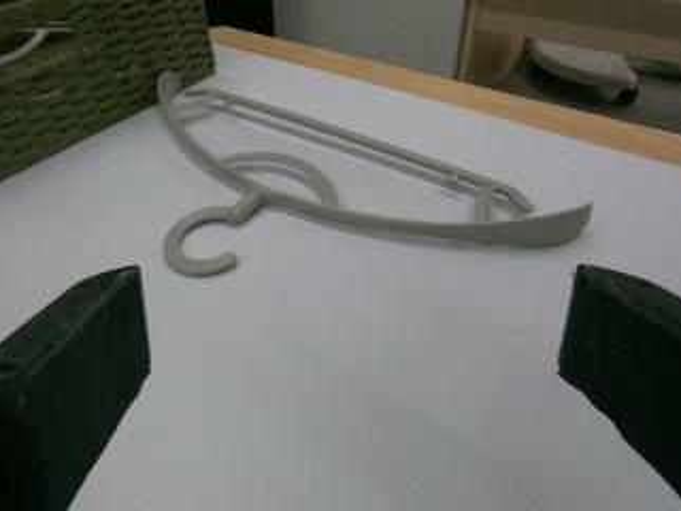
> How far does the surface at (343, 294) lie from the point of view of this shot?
around 0.281 meters
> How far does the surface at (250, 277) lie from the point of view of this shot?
around 0.292 meters
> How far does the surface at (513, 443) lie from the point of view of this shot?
around 0.215 meters
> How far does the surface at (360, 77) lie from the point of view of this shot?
around 0.540 meters
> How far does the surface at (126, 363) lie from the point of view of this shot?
around 0.081 meters
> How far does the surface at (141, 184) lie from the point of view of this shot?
around 0.368 meters
